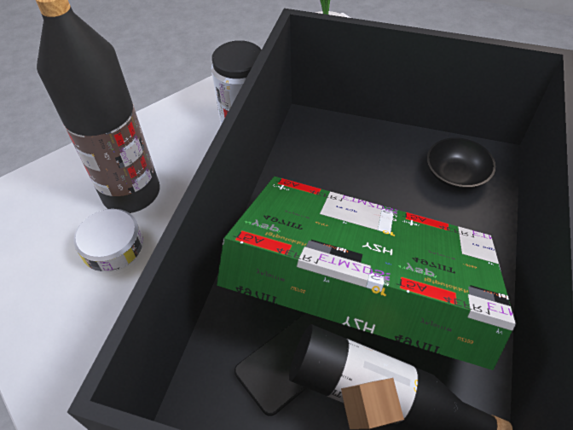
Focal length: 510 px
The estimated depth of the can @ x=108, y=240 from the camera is 27 inches.
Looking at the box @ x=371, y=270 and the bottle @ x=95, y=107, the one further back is the bottle.
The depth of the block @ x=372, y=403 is 18 inches.
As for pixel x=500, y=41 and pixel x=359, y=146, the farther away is pixel x=359, y=146.
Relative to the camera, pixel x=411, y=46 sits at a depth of 29 inches.
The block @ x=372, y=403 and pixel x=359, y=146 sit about 18 inches from each other.
